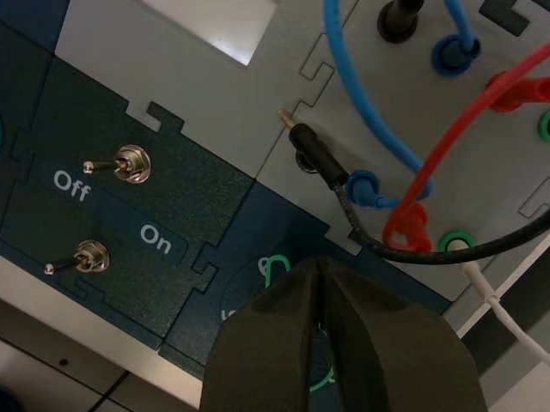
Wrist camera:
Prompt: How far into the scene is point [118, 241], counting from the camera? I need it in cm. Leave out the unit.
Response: 17.7

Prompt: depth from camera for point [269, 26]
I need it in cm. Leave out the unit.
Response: 13.5

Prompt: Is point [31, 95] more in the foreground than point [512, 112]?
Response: No.

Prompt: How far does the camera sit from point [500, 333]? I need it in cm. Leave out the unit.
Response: 15.9

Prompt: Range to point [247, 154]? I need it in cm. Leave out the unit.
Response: 15.1

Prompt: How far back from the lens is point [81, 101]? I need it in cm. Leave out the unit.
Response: 16.0

